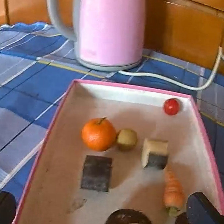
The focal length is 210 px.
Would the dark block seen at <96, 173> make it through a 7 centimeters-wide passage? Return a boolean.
true
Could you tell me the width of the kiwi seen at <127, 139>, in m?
It measures about 0.024 meters.
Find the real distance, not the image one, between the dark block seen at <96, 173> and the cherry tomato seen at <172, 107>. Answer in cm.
I get 17.1 centimeters.
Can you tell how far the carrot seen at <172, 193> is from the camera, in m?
Looks like 0.185 meters.
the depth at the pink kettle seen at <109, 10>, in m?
The camera is 0.313 meters from the pink kettle seen at <109, 10>.
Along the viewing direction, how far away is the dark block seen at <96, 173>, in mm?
Depth: 183 millimeters.
